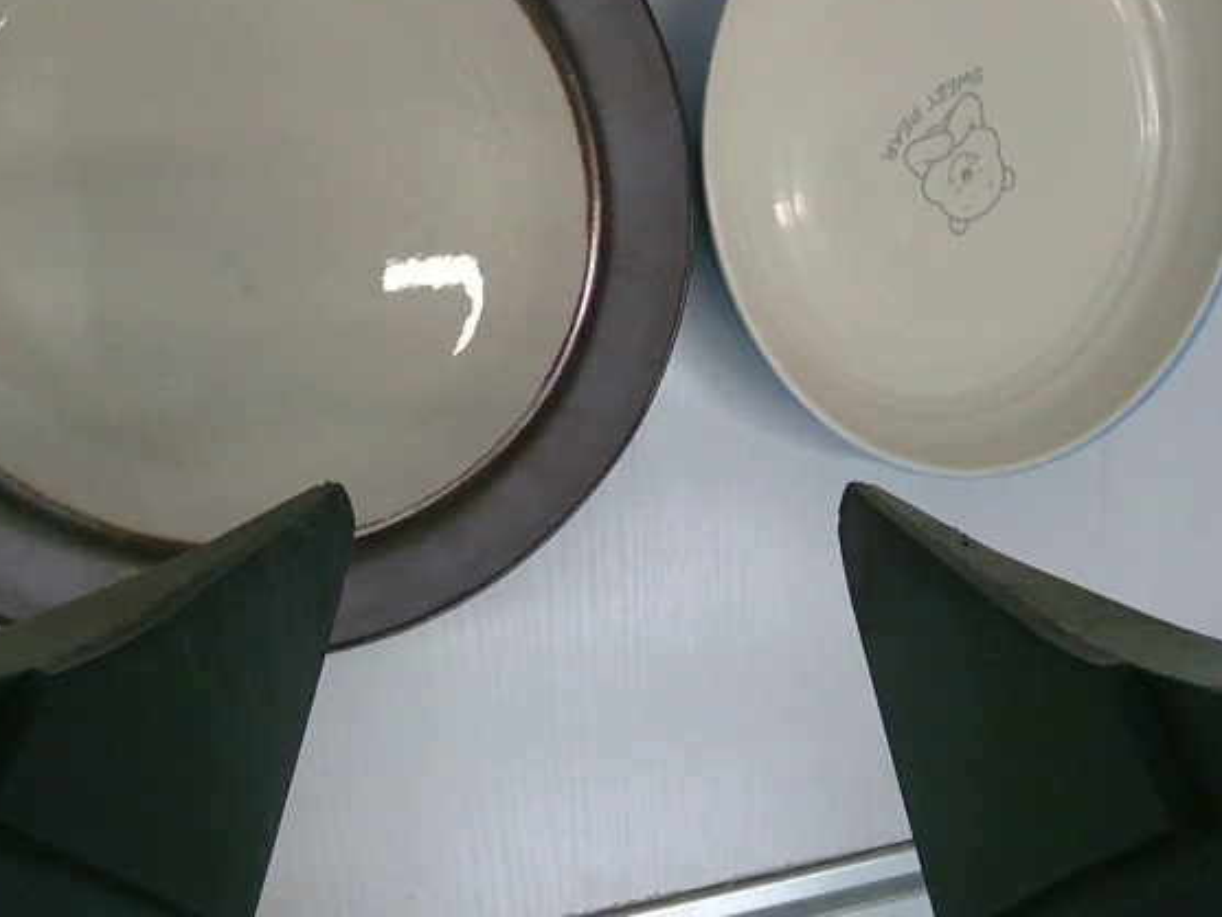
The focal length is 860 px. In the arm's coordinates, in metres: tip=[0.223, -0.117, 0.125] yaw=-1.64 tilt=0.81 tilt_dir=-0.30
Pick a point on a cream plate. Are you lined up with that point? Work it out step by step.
Cream plate: pixel (979, 126)
Where the gripper would land, going straight down: (522, 435)
Error right in the picture ≈ 0.157 m
Error up in the picture ≈ 0.094 m
Picture right, in the arm's axes = (cos(yaw), sin(yaw)) = (cos(-1.64), sin(-1.64)) = (-0.069, -0.998)
Picture up, in the arm's axes = (-sin(yaw), cos(yaw)) = (0.998, -0.069)
Move = error right × picture right + error up × picture up = 0.157 × (-0.069, -0.998) + 0.094 × (0.998, -0.069) = (0.083, -0.163) m
Goal = tip + move = (0.223, -0.117) + (0.083, -0.163) = (0.306, -0.280) m
Distance to move = √(0.083² + (-0.163)²) = 0.183 m
Lined up (within 0.02 m)? 0.183 ≥ 0.02, so no
